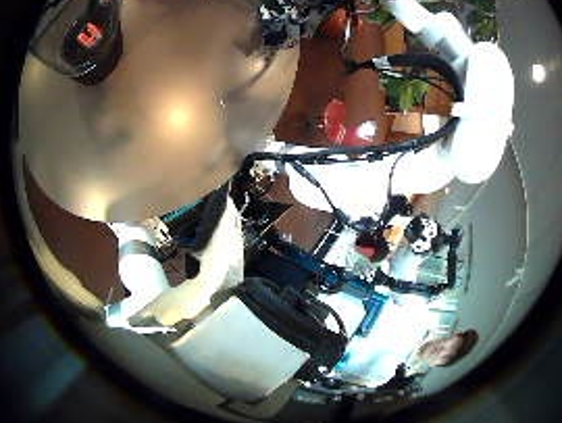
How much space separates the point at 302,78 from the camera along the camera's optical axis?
124.3 centimetres

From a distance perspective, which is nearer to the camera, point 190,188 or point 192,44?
point 192,44

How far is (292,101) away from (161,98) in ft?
4.841

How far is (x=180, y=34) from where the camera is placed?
0.138 metres

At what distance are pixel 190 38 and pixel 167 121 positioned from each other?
178mm

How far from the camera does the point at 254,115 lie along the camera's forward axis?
1.171ft

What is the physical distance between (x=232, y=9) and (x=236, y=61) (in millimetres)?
140

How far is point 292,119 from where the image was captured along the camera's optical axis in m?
1.434

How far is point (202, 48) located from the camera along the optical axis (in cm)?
18.4

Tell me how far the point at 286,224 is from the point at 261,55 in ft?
6.692

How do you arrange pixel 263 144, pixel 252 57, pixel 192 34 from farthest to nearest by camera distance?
1. pixel 263 144
2. pixel 252 57
3. pixel 192 34

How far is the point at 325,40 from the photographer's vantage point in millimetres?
1130

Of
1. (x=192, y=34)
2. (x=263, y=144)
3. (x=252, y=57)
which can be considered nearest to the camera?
(x=192, y=34)

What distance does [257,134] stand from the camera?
1.282ft

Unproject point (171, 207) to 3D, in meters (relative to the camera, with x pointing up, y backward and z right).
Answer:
(-0.012, -0.333, -0.245)

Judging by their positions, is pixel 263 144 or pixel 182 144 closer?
pixel 182 144

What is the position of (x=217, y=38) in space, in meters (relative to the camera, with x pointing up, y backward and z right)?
(0.338, -0.184, -0.157)

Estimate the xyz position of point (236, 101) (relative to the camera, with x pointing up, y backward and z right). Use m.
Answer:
(0.246, -0.303, -0.115)

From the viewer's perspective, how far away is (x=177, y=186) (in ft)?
1.053

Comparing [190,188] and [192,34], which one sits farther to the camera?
[190,188]

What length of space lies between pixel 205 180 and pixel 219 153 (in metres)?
0.073

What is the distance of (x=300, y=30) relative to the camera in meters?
0.201

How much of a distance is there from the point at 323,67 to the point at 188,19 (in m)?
2.016
